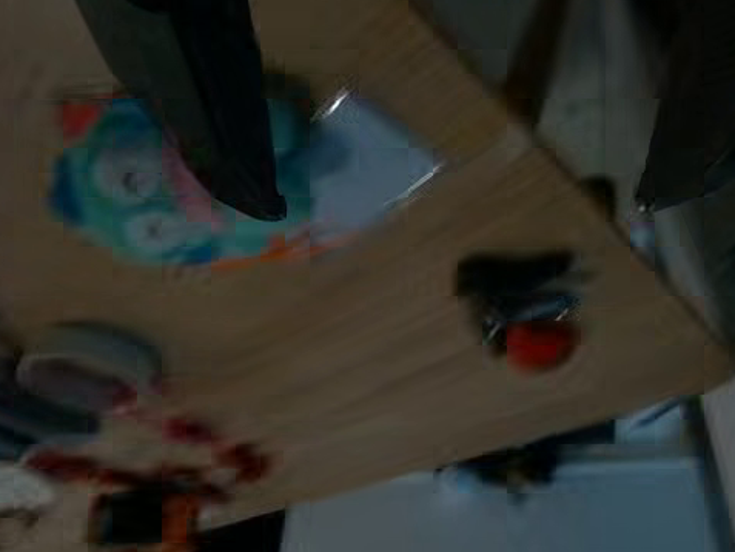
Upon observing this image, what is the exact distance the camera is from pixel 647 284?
340 mm

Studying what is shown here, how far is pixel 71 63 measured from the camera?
10.00 inches

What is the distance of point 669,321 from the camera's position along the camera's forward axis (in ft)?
1.201

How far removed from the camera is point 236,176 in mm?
90

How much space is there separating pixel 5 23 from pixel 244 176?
8.31 inches

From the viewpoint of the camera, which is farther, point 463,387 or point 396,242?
point 463,387

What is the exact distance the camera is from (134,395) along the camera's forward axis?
45.3 cm

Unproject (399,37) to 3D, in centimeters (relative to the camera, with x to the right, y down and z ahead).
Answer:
(1.2, -9.1, 23.4)

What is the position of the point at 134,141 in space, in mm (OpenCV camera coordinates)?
(-90, -53, 245)

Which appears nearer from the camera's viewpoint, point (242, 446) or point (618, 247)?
point (618, 247)

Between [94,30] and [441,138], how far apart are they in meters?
0.213

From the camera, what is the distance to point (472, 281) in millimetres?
331

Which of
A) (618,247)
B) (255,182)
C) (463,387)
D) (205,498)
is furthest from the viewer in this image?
(205,498)

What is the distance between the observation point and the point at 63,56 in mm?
252

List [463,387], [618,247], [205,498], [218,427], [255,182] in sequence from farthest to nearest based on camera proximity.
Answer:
[205,498] → [218,427] → [463,387] → [618,247] → [255,182]

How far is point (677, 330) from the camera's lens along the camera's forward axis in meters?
0.373

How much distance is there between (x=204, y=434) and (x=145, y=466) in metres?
0.119

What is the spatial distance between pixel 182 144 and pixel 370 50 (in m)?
0.174

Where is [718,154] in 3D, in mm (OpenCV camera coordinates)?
(49, -17, 82)

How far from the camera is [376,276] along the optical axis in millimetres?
349

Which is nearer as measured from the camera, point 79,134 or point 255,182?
point 255,182

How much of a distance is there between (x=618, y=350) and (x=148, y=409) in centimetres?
36.7

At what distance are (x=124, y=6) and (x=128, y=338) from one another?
391mm
